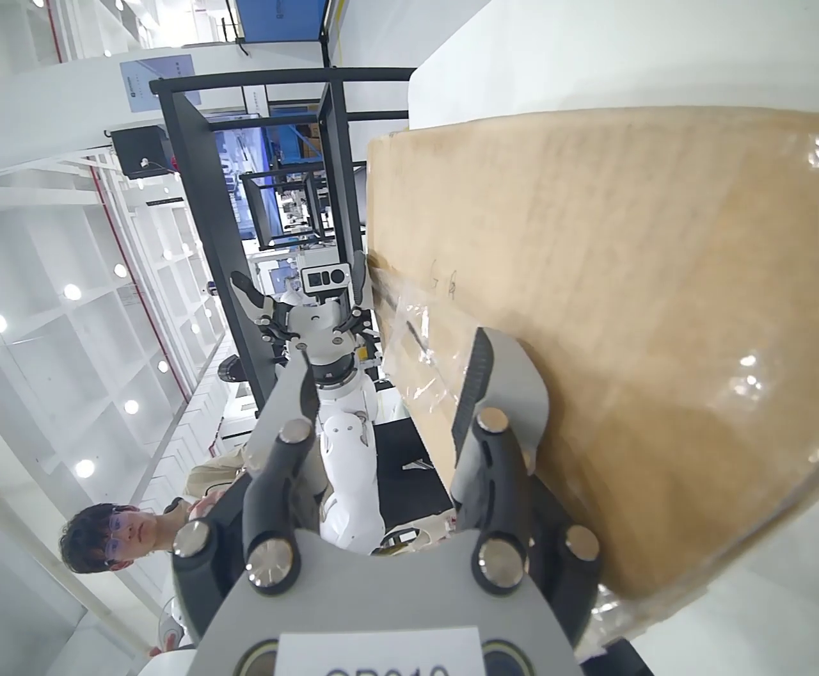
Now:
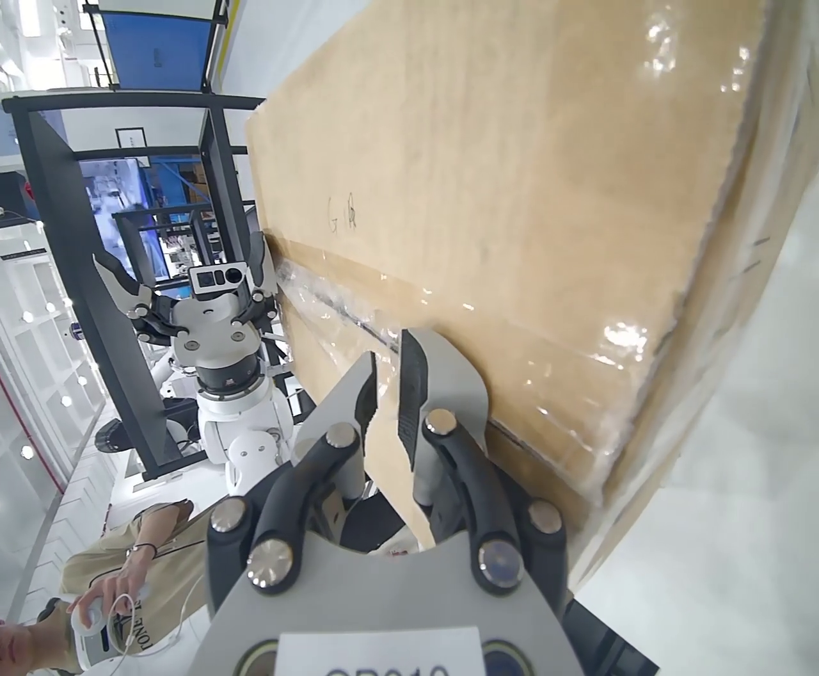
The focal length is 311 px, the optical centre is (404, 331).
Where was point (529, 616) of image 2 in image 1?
on the gripper
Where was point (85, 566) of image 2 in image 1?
[205, 476]
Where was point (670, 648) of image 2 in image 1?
out of view
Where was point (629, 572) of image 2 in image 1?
[689, 635]
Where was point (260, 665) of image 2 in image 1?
on the gripper
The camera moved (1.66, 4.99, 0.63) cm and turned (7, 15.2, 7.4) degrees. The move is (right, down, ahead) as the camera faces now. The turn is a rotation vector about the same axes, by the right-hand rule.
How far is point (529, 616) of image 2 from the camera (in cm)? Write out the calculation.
Match in image 1: it moves with the camera, so can't triangulate
Estimated depth ≈ 4.9 cm
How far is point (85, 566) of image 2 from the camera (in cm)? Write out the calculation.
Match in image 1: (205, 476)
Lens distortion: too large to triangulate
Estimated depth ≈ 60.9 cm
